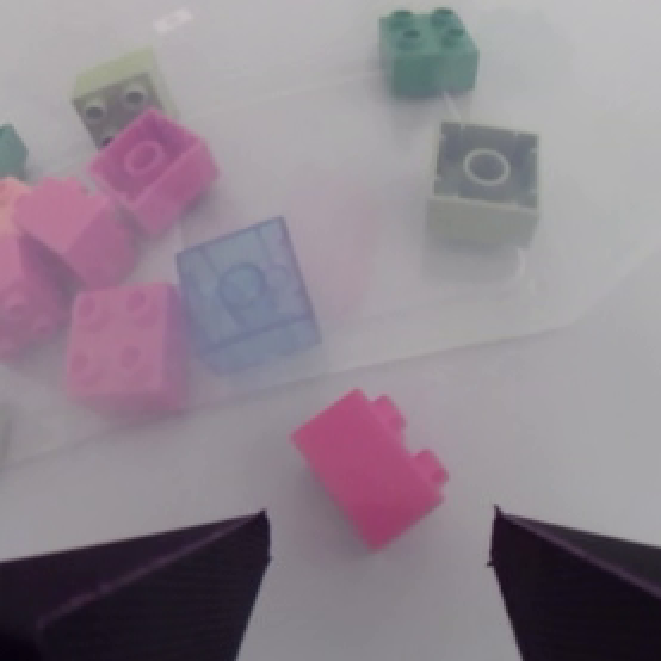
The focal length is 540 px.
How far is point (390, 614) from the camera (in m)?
0.132
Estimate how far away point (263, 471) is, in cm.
14.4
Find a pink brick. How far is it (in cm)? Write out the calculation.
Location: (371, 468)
Edge pixels: (331, 406), (416, 521)
Apparent size = √((416 - 331)² + (521 - 406)²) = 143 px
True size ≈ 3.0 cm
Depth = focal length · true size / apparent size = 540 · 3.0 / 143 = 11.3 cm
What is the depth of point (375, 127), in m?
0.178
